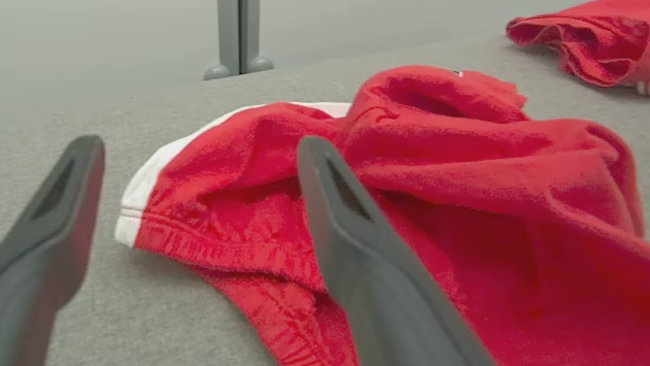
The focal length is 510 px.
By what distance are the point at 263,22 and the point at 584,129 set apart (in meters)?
0.569

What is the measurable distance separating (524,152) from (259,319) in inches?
4.77

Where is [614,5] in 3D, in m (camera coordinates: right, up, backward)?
(0.263, 0.165, -0.504)

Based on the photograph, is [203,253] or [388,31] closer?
[203,253]

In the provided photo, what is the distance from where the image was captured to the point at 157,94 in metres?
0.396

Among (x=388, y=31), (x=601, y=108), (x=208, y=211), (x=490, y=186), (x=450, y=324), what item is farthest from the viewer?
(x=388, y=31)

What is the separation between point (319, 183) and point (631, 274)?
0.475ft

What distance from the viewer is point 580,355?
21.4 centimetres

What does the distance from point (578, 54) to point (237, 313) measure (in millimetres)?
344

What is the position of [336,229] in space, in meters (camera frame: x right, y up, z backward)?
(0.002, -0.007, -0.085)

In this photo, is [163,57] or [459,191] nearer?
[459,191]

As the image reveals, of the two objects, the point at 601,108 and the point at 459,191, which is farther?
the point at 601,108

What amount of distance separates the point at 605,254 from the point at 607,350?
4.1cm

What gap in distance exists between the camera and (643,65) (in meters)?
0.383

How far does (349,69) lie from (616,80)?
189 mm

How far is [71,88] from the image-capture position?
24.75 inches

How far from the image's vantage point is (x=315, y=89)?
39.8cm

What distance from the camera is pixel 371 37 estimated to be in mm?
804

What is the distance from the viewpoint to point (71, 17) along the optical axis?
575 millimetres

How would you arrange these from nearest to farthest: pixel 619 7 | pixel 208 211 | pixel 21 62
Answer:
1. pixel 208 211
2. pixel 619 7
3. pixel 21 62

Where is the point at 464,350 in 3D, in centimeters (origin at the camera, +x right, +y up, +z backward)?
(1.7, -2.0, -7.0)

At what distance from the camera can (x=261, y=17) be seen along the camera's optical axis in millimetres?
700

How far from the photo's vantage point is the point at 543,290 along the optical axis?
0.219 metres
